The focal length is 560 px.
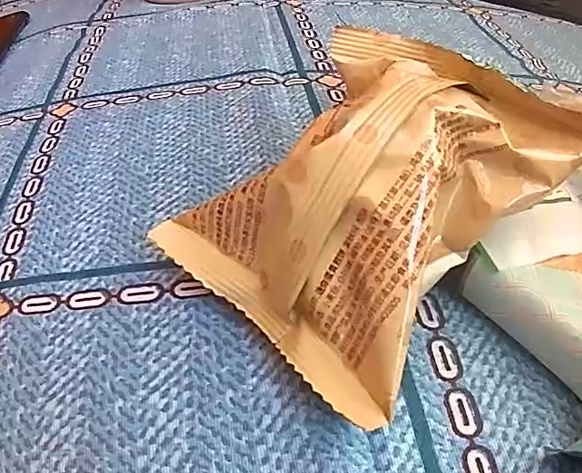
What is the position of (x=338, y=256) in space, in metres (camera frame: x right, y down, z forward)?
(0.010, 0.004, 0.121)

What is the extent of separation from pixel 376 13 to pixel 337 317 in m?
0.28

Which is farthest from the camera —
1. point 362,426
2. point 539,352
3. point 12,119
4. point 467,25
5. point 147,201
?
point 467,25

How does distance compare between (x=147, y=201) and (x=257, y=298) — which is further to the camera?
(x=147, y=201)

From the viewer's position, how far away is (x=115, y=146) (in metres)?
0.22

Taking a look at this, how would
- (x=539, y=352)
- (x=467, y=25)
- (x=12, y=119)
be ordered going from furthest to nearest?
1. (x=467, y=25)
2. (x=12, y=119)
3. (x=539, y=352)

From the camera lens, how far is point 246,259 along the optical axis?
0.14 metres

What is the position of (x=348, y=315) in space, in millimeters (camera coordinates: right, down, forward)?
(13, 17, 121)

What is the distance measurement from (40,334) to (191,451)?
2.34 inches

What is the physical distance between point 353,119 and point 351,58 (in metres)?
0.04

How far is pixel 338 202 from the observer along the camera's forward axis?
0.12 metres

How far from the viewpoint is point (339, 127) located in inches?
4.81

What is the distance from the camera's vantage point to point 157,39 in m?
0.31

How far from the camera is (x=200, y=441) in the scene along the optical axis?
119 millimetres

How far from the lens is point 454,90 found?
128 mm

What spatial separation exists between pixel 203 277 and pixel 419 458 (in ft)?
0.22

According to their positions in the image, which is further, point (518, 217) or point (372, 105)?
point (518, 217)

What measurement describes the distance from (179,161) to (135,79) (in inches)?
3.53

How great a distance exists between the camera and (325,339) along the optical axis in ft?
0.41

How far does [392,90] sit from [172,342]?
84mm

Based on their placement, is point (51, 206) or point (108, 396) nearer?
point (108, 396)

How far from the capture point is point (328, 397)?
0.378ft

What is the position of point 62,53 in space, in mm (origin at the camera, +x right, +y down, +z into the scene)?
(-135, -117, 307)
